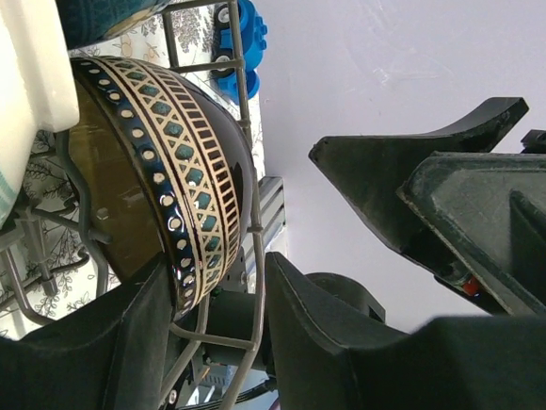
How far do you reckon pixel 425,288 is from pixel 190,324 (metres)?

0.46 metres

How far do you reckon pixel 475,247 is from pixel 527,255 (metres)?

0.02 metres

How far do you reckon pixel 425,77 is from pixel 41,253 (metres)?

0.51 metres

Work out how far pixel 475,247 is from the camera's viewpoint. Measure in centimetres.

13 centimetres

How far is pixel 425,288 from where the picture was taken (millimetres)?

654 millimetres

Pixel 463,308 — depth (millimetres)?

652 millimetres

